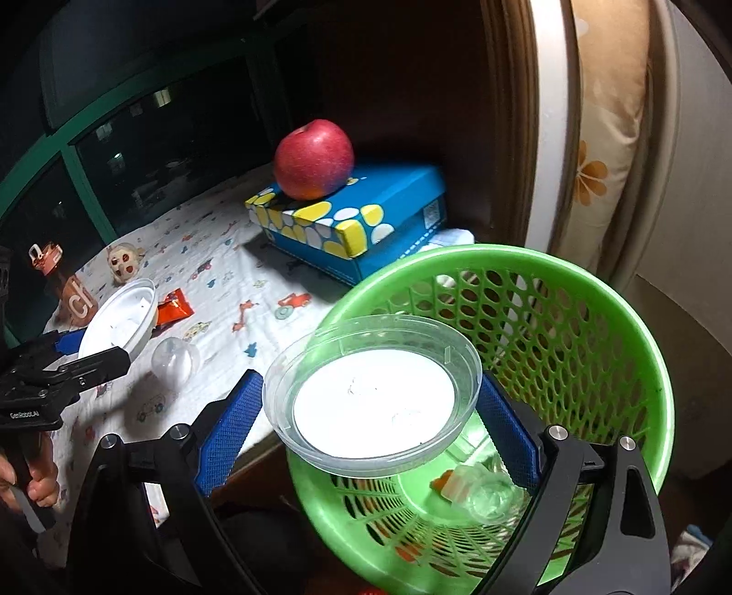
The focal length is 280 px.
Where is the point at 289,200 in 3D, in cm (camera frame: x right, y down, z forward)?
(-9.3, -11.3, 31.2)

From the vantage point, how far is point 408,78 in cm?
24.4

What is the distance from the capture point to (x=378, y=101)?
11.79 inches

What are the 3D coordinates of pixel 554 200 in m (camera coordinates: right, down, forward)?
(0.397, -0.204, 0.483)

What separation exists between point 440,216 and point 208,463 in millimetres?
335

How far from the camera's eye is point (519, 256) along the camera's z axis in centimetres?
22.1

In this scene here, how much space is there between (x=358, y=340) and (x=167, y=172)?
820 millimetres

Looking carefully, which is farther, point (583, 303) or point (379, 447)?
point (583, 303)

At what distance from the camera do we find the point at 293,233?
0.293 m

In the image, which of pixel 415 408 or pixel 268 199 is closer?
pixel 415 408

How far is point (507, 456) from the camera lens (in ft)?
0.247

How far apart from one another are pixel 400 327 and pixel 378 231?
0.129 metres

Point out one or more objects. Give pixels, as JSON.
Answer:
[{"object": "clear dome", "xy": [176, 359]}, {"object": "small skull toy", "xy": [123, 266]}, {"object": "orange bottle", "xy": [64, 279]}, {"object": "clear round plastic lid", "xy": [372, 398]}]

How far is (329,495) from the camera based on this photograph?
0.122 meters

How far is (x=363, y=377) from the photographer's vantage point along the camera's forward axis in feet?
0.423

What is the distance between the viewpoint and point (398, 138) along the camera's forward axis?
0.315 metres

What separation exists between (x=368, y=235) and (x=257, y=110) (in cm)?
75.7

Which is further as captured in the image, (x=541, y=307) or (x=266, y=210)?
(x=266, y=210)
